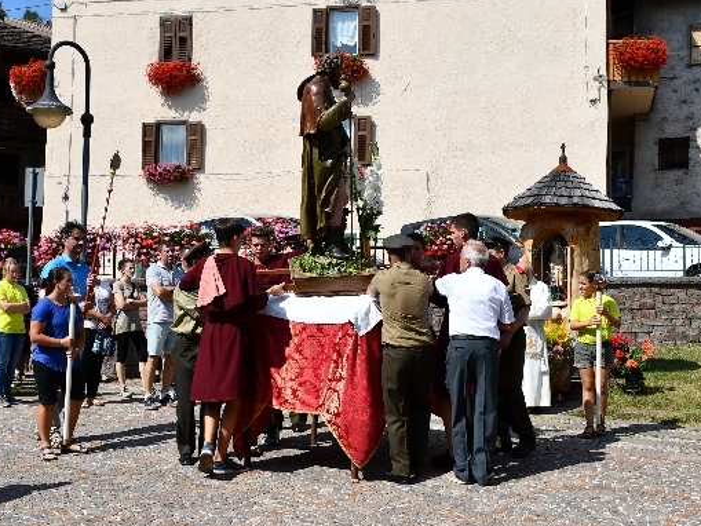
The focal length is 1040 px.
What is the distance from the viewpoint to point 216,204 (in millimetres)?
27269

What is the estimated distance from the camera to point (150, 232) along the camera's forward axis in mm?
19030

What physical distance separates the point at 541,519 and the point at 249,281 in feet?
9.64

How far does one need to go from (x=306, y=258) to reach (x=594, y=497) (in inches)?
124

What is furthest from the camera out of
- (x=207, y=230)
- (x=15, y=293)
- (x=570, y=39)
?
(x=570, y=39)

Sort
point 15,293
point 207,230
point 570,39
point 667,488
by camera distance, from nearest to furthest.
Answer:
point 667,488 < point 15,293 < point 207,230 < point 570,39

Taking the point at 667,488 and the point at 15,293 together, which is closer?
the point at 667,488

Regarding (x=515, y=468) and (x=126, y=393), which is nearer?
(x=515, y=468)

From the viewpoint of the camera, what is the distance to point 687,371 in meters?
14.6

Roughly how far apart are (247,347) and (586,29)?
1911 cm

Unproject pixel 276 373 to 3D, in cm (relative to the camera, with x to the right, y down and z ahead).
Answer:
(-61, 91, 851)

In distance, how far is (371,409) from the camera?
26.5 ft

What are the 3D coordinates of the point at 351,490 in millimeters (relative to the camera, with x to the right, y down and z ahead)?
(10, 1681, 7642)

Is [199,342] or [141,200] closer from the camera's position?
[199,342]

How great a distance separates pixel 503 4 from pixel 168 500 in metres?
20.8

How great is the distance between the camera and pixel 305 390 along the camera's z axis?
8314 millimetres

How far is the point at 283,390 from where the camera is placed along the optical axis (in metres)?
8.43

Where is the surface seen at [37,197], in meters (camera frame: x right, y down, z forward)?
(-4.52, -0.95, 14.93)

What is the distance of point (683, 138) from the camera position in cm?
3026

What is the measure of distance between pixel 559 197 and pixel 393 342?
6.44 m

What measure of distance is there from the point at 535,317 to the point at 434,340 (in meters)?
3.16

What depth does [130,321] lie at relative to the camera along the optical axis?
1318 cm

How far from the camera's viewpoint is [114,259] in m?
19.8
